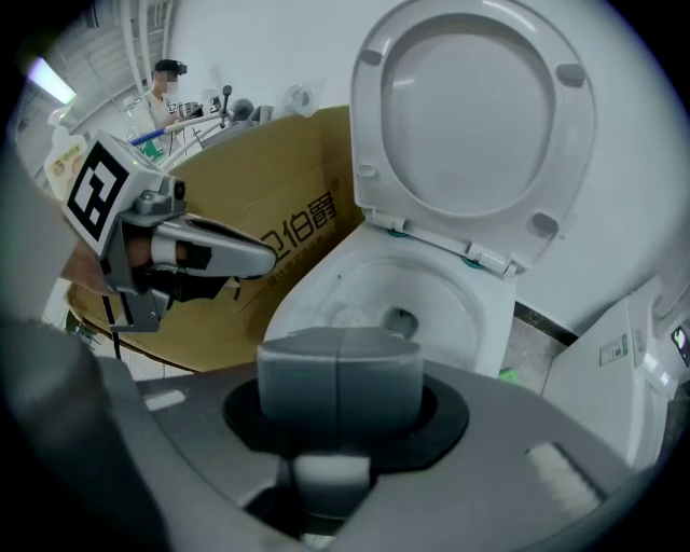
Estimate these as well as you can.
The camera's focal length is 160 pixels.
Prompt: distance from camera to the spot at [350, 262]? Report lengths in centimeters.
Response: 34.0

Prompt: Find the depth of the spot at [461, 164]. Report lengths in centimeters.
Response: 18.2

Prompt: ok so the spot at [403, 221] and the spot at [479, 260], which one is further away from the camera in this shot
Response: spot at [403, 221]

Prompt: The spot at [398, 231] or the spot at [252, 345], which one's closer?
Response: spot at [398, 231]

Prompt: What's the distance from my viewpoint to the spot at [355, 160]? Report lengths in centimeters.
Response: 27.4

Prompt: How far is the spot at [252, 345] to the spot at [403, 221]? Report lengths in centimeters.
Response: 49.2

